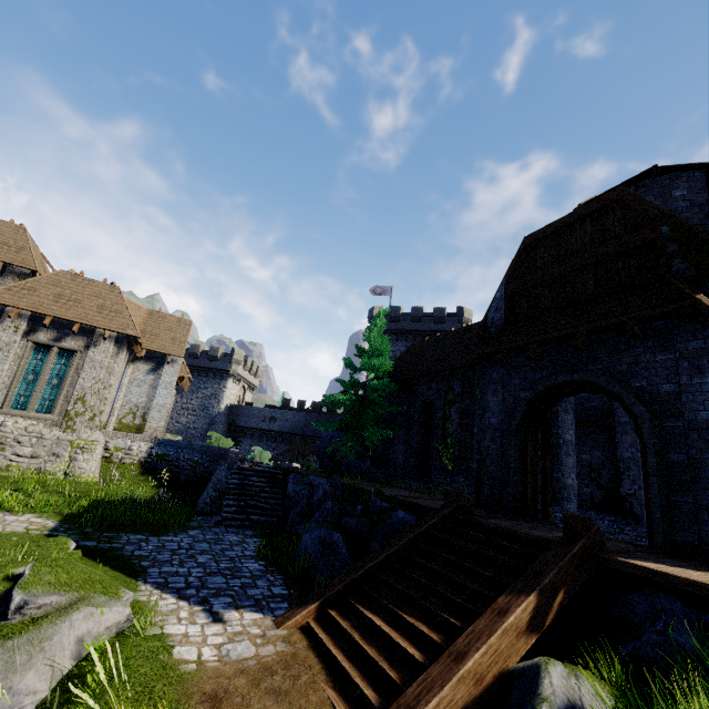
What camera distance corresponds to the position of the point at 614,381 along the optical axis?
8.43 metres

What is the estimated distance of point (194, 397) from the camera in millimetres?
43750

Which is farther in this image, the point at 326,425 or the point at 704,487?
the point at 326,425

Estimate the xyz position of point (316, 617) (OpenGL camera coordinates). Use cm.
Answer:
(-70, -482, -650)

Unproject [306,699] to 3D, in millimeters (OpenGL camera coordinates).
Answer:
(-637, -4559, -4684)

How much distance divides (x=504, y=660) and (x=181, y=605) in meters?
5.51

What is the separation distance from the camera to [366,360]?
61.5 ft

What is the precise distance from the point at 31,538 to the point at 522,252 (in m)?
16.2

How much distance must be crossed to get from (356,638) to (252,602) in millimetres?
2585

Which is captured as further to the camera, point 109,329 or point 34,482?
point 109,329

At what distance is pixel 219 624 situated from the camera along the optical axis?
6.10m

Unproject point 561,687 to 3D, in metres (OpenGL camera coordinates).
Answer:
(2.30, -3.71, -3.95)

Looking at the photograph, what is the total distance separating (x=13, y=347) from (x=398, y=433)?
2028 centimetres

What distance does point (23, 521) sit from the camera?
32.3 ft

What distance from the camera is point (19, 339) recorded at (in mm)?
17844

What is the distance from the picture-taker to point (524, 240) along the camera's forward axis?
1217 centimetres

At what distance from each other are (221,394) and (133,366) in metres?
21.6

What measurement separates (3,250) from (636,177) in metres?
31.4

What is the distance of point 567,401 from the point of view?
42.5ft

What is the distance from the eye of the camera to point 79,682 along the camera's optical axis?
4602 millimetres

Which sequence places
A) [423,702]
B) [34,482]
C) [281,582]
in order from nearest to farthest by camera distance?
[423,702]
[281,582]
[34,482]

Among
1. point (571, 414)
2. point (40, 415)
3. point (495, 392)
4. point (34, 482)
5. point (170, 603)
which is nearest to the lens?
point (170, 603)

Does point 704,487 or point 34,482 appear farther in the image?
point 34,482
